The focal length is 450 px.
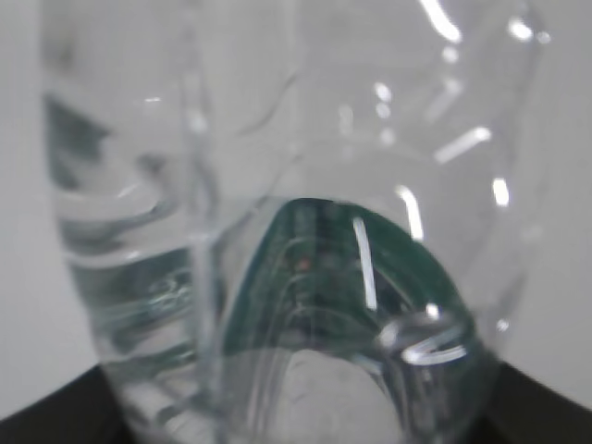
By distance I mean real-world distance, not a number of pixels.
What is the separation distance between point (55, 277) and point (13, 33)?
0.564 ft

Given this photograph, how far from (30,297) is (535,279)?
1.096 ft

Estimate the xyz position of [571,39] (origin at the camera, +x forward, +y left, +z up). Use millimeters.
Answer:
(296, -177, 108)

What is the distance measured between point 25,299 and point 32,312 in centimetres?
1.4

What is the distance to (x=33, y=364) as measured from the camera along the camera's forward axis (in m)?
0.326

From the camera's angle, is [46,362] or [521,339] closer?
[521,339]

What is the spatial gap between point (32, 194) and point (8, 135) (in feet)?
0.147

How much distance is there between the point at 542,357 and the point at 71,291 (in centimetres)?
34.2

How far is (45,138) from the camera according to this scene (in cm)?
32.2

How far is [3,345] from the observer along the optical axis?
11.59 inches

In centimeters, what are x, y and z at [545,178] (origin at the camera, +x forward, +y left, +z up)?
(28.9, -15.6, 1.7)

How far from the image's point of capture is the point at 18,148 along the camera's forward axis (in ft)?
0.980

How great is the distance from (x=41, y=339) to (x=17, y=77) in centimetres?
18.4

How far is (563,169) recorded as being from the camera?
0.941ft

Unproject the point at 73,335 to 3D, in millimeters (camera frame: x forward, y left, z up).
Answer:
(372, 182, -105)

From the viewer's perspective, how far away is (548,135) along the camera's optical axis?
29.1 centimetres

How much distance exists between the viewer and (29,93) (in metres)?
0.306

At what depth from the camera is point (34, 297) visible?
1.059 ft

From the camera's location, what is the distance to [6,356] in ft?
0.977
